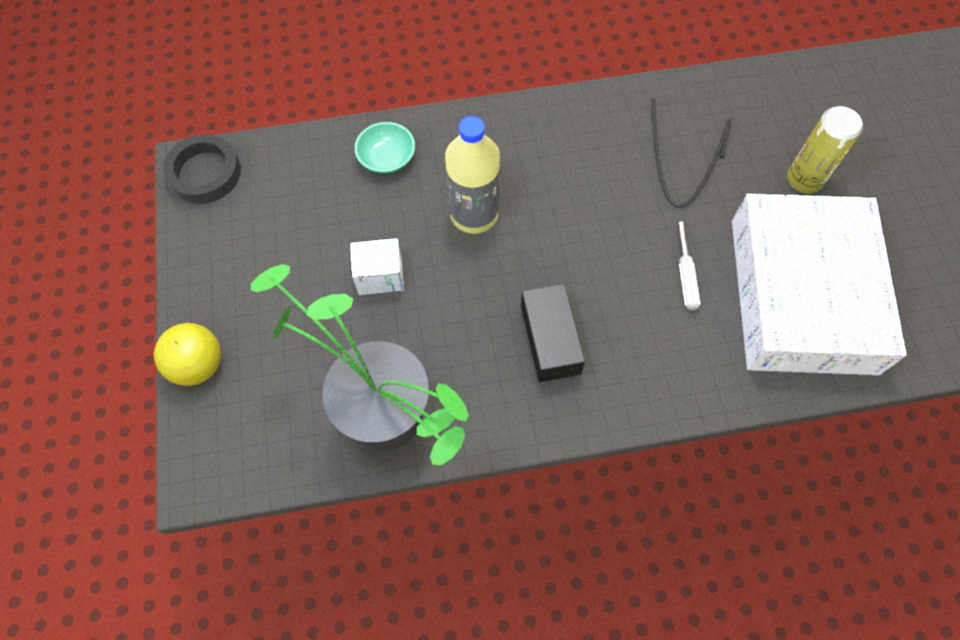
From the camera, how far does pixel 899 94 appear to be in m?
1.177

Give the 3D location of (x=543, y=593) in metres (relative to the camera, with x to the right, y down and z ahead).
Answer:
(0.129, 0.556, 1.554)

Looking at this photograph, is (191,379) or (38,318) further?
(38,318)

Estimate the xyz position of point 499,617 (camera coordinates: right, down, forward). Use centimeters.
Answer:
(3.9, 59.8, 153.7)

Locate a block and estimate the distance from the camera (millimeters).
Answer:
(552,333), 968 millimeters

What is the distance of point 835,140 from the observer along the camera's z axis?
3.255 ft

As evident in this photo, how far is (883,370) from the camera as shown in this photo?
977 millimetres

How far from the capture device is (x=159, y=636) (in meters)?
1.528

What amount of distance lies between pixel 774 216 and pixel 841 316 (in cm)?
15.7

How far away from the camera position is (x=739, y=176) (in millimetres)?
1119

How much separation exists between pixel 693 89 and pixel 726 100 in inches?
2.08

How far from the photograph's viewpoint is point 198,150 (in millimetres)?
1137

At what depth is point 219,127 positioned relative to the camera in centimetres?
203.5

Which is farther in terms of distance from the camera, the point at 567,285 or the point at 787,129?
the point at 787,129

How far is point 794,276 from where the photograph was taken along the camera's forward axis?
973 millimetres

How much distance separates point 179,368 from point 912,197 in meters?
1.033

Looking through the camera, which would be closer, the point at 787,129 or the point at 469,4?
the point at 787,129

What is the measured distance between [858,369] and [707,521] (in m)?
0.727
